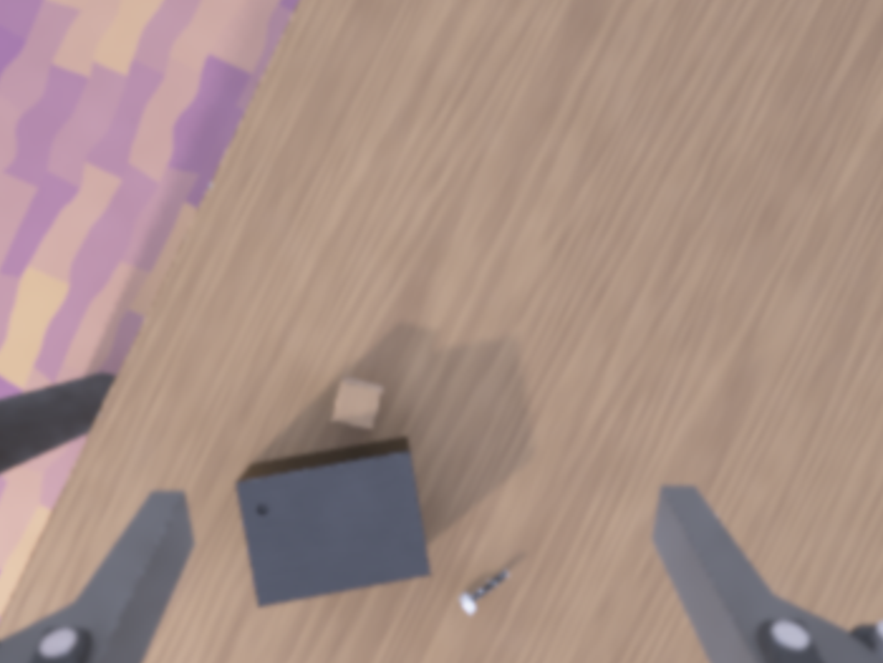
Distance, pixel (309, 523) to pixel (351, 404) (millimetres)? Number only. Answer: 69
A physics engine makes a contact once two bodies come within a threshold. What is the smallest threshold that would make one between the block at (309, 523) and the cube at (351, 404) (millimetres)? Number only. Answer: 11
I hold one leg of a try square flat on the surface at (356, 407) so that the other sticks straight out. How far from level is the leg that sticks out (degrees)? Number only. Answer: 90
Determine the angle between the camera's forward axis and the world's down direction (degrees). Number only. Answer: 6
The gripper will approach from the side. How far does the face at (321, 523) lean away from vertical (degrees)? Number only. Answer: 90
